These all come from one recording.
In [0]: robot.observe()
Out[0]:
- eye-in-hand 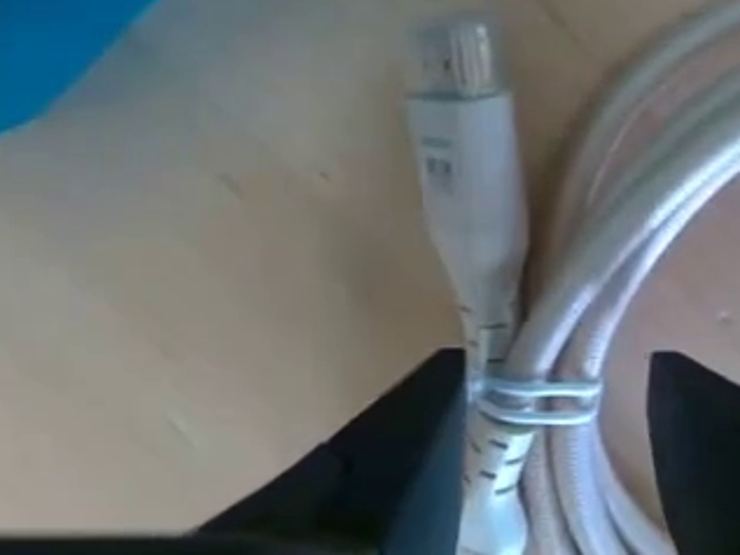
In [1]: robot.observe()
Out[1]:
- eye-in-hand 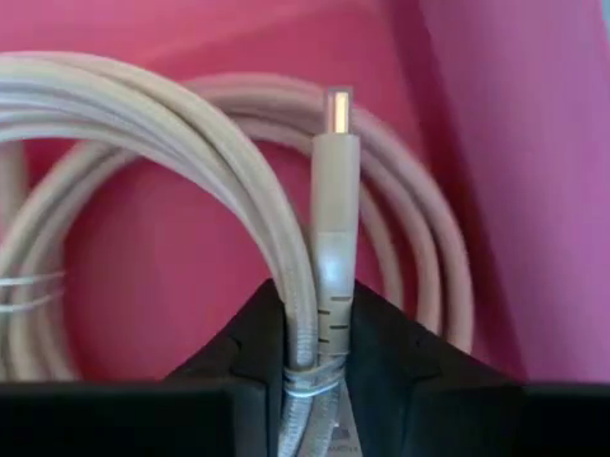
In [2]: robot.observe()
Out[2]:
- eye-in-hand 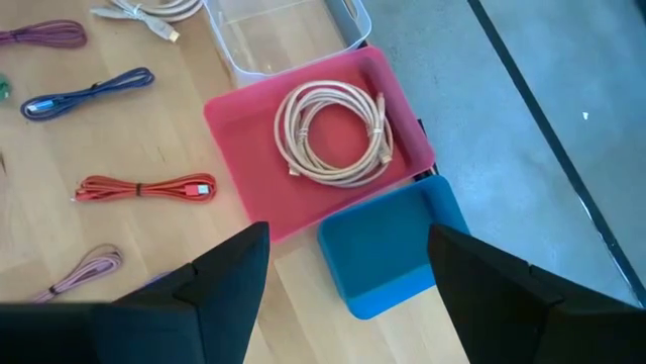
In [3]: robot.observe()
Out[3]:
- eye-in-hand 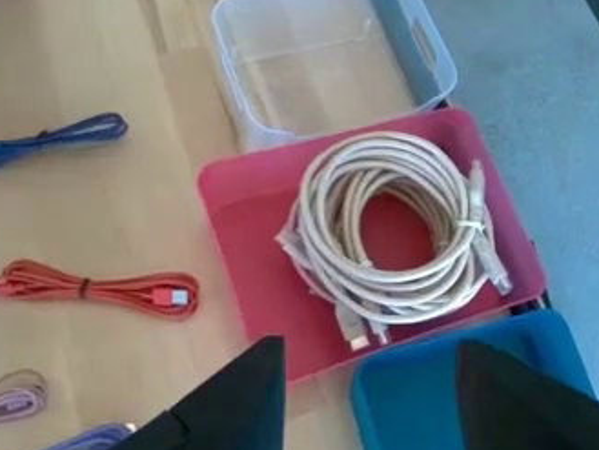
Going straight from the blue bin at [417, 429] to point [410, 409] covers 1.7 cm.
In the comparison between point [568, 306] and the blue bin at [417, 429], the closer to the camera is the blue bin at [417, 429].
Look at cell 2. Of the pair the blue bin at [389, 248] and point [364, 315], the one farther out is the blue bin at [389, 248].
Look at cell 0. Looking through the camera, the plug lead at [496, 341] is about 11.6 cm away.
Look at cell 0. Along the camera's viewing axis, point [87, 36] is 12.4 cm out.
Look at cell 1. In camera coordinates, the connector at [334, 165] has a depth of 8.7 cm.
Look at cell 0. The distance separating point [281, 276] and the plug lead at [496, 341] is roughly 4.0 cm.
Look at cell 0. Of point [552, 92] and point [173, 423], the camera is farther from point [173, 423].
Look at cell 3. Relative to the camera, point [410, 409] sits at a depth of 48.9 cm.
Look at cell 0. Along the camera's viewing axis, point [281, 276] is 13.4 cm out.
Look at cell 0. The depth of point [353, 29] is 12.0 cm.
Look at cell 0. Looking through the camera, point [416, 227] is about 12.8 cm away.
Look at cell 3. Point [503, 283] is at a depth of 45.3 cm.
